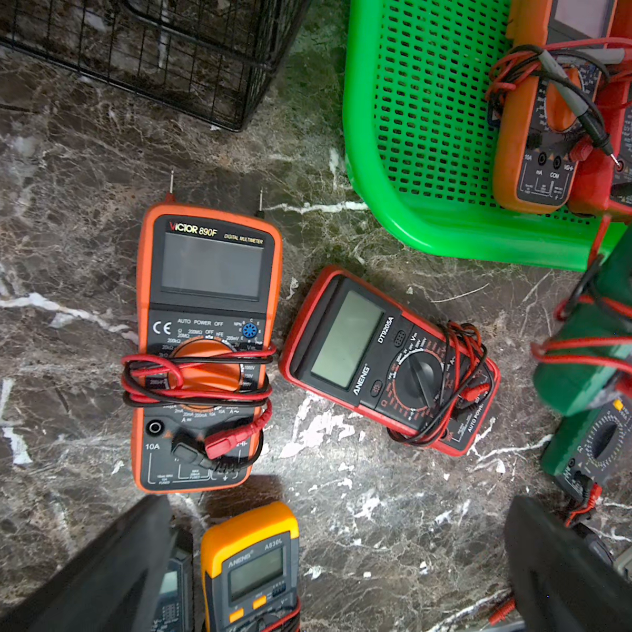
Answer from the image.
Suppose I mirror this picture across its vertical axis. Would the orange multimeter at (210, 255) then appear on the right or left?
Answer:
right
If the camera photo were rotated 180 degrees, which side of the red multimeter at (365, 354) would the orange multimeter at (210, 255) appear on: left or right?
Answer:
right
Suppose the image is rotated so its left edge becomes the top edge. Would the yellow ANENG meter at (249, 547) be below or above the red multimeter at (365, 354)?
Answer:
above
